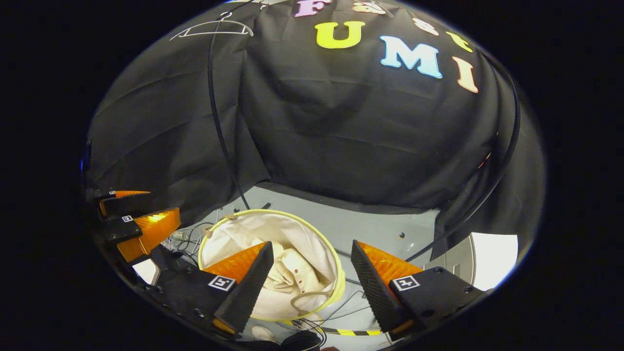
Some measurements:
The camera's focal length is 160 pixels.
Along the camera's viewing axis, the spot at pixel 368,249 is 12.1 cm out.
Comparing how far the spot at pixel 386,155 and the spot at pixel 399,278 are from the camera, the farther is the spot at pixel 386,155.
The front-to-back separation from the spot at pixel 400,273 back to the spot at pixel 252,261 is 2.5 cm.
As the crow flies, the spot at pixel 252,261 to the spot at pixel 424,274 is 12.5 cm.
From where the picture was taken, the spot at pixel 234,282 is about 6.4 cm away.
In this image, the depth of the spot at pixel 424,274 is roughly 6.2 cm.
